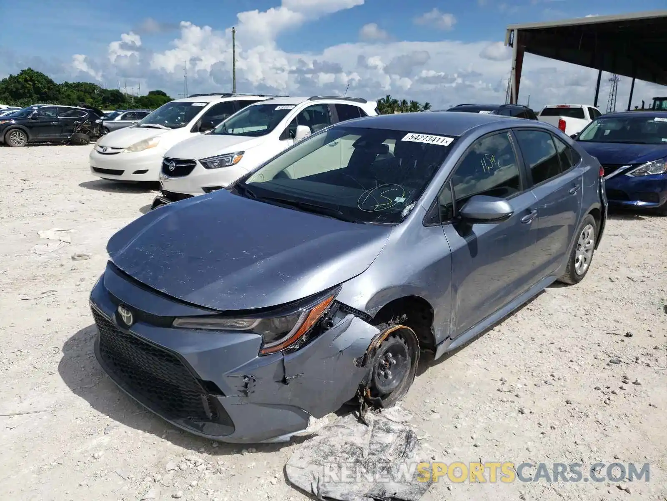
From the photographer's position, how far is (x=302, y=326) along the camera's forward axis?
8.48 ft

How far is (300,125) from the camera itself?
836 centimetres

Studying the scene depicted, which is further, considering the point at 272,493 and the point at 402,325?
the point at 402,325

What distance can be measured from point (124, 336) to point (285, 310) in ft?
3.09

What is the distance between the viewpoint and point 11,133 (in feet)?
57.8

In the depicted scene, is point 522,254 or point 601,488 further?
point 522,254

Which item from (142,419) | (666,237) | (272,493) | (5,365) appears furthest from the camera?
(666,237)

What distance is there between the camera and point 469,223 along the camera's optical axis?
3.39 metres

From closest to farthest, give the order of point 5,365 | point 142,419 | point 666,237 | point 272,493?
point 272,493, point 142,419, point 5,365, point 666,237

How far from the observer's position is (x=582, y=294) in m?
5.18

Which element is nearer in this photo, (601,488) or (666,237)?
(601,488)

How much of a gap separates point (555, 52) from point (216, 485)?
31682mm

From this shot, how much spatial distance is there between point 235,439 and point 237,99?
973 centimetres

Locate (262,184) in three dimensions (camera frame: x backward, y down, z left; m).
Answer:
(-3.95, -0.49, 0.52)

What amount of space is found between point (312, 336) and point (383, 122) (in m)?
2.19

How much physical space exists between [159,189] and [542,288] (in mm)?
7807

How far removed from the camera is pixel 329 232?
3062 millimetres

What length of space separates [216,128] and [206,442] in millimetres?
7280

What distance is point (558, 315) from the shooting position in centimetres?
470

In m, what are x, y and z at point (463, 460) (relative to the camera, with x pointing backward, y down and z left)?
(-2.82, 1.10, -0.68)

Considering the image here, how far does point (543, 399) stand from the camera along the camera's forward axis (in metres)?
3.41

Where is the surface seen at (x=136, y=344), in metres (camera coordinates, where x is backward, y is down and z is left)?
(-2.80, 0.49, 1.03)

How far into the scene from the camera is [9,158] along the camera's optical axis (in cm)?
1425
